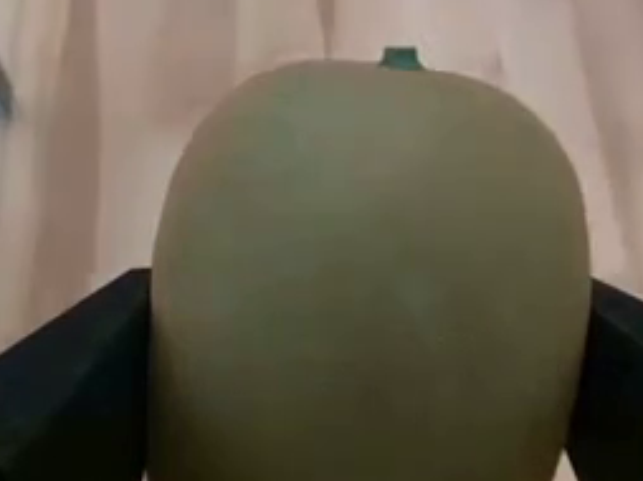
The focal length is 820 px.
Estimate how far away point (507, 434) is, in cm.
8.2
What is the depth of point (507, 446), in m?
0.083
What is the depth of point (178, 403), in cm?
8.6
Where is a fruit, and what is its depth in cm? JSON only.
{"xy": [370, 284], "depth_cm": 7.8}
